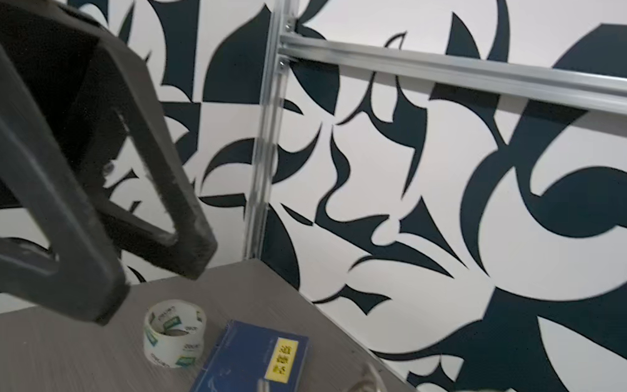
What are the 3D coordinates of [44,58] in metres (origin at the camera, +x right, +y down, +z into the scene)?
(-0.086, -0.041, 0.129)

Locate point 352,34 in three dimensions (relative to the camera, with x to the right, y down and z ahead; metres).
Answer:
(0.055, -0.235, 0.710)

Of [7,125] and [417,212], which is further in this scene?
[417,212]

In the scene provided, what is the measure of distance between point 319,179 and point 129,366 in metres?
0.437

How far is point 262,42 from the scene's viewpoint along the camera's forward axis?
0.806m

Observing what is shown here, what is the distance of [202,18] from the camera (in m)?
0.713

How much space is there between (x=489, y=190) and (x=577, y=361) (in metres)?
0.208

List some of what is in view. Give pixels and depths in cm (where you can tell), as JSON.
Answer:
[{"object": "blue book", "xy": [249, 377], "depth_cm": 53.1}, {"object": "tape roll", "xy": [173, 333]}]

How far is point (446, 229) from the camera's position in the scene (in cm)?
61.0

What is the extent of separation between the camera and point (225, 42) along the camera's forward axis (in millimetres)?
755

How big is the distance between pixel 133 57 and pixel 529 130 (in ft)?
1.601

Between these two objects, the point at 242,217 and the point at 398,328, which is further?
the point at 242,217

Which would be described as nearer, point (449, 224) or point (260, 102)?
point (449, 224)

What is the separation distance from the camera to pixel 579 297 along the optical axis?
49.9 cm

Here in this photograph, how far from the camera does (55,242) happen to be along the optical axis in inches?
3.53

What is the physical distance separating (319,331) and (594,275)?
379 millimetres

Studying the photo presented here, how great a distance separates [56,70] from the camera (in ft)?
0.445

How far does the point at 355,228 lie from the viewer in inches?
28.63
